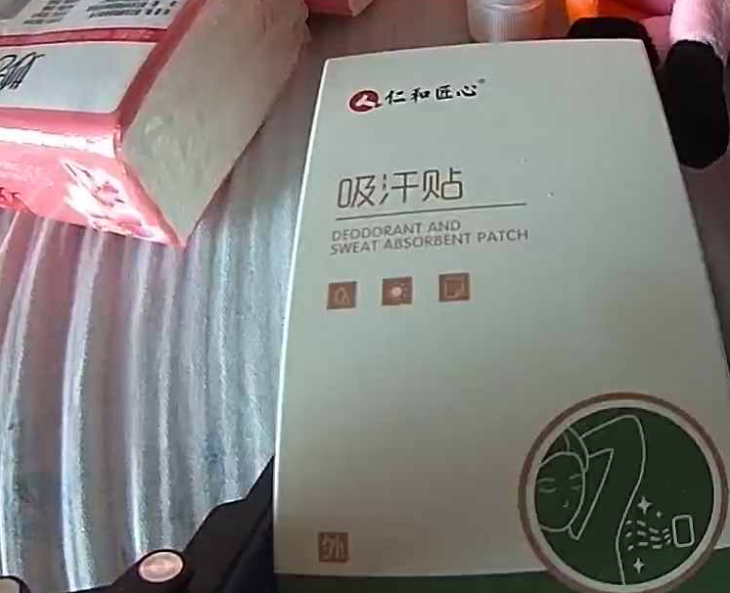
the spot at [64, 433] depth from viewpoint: 14.3 cm
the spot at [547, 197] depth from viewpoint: 10.5 cm
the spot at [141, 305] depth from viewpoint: 15.5 cm
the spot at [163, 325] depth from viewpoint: 15.1 cm
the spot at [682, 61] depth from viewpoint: 11.9 cm
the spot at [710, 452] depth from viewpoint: 7.9 cm
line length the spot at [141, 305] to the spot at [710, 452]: 13.8 cm
